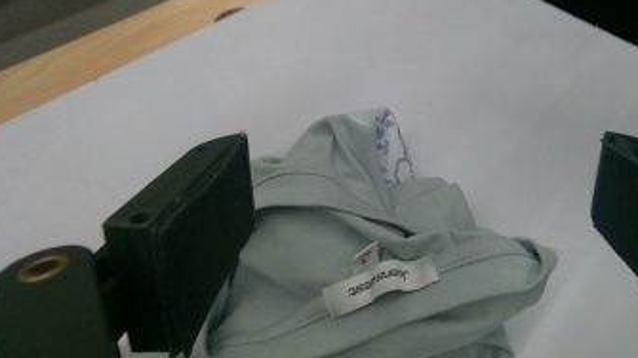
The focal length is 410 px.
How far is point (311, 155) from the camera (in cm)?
21.9
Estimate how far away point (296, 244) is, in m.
0.20
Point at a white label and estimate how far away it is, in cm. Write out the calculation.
Pixel: (381, 284)
Endpoints: (327, 301), (433, 264)
Size in the image = √((433 − 327)² + (301 − 264)²) = 112 px
Real size ≈ 5.0 cm
Depth = focal length × real size / size in the image = 410 × 5.0 / 112 = 18.3 cm
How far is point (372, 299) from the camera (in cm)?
18.1
